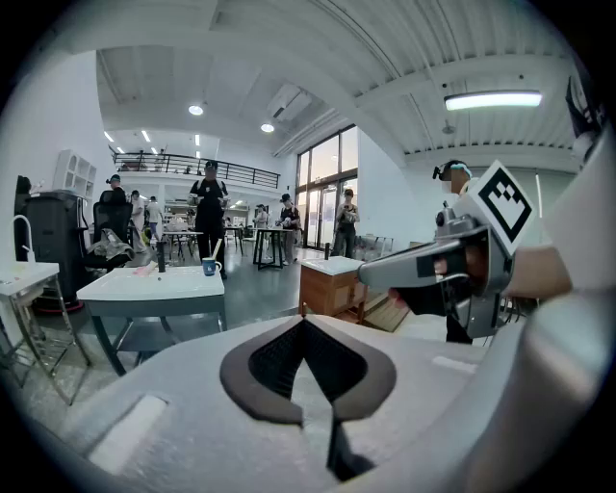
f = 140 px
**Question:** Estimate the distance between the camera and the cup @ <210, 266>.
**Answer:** 0.70 metres

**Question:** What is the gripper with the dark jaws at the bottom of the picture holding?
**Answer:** Nothing, it's empty.

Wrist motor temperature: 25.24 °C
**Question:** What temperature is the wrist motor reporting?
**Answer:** 25.24 °C

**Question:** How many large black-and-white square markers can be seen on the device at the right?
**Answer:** There is one marker.

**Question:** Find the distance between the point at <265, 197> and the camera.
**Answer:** 6.96 metres

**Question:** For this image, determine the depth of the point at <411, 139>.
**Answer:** 2.03 metres

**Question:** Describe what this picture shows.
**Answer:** A fisheye view from a gripper shows a bright, high-ceilinged workspace with several people standing around, small tables, tall windows and another handheld device with a black-and-white marker on the right.

